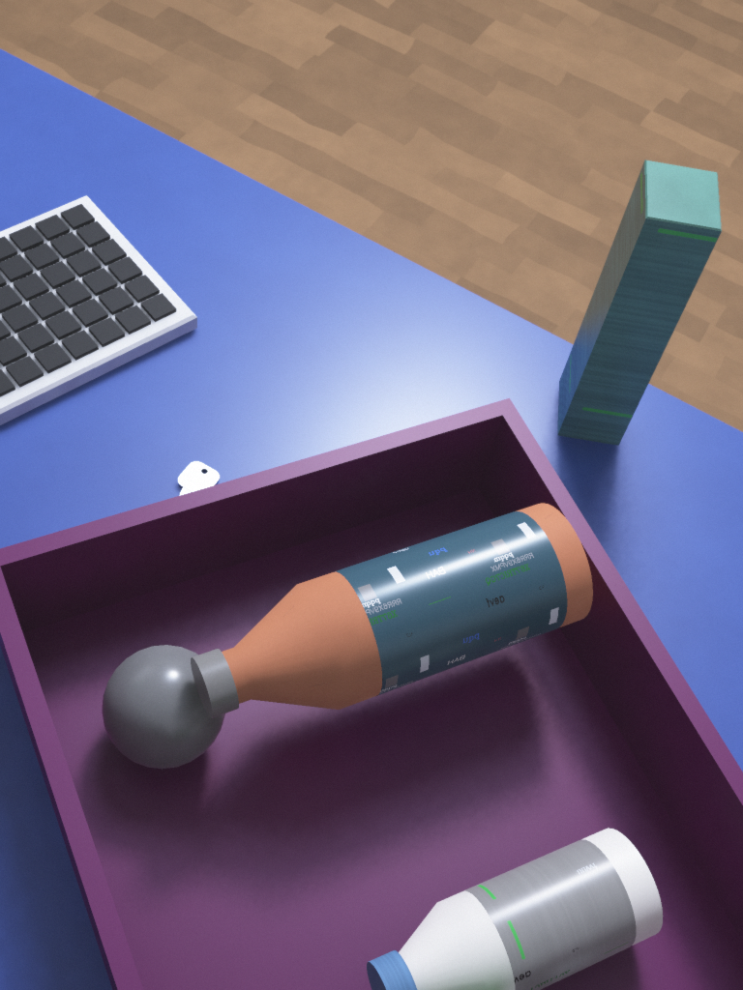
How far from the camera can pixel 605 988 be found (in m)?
0.602

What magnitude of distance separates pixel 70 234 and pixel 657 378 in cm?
122.6

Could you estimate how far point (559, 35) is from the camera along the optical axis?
7.611 ft

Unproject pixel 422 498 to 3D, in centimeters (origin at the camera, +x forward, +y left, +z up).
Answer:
(73.9, -3.0, -0.2)

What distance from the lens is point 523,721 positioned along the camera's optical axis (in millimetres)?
675

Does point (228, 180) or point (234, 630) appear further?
point (228, 180)

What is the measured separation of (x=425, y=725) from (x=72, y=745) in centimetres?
18.3

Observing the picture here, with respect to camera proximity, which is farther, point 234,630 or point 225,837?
point 234,630

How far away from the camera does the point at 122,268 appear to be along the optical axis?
2.639ft

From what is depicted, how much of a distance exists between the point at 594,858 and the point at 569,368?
12.69 inches

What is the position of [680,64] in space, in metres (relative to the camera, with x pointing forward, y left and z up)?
(2.315, -0.571, 0.797)

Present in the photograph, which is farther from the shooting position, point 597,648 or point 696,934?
point 597,648

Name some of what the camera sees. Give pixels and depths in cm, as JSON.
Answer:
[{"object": "ball", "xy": [158, 709], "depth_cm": 59.3}]

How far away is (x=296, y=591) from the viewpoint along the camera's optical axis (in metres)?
0.599

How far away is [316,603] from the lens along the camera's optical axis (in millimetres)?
585

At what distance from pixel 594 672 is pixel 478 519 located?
11.7 cm

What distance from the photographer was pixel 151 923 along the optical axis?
1.945 ft

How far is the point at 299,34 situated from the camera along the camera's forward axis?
2.228 m
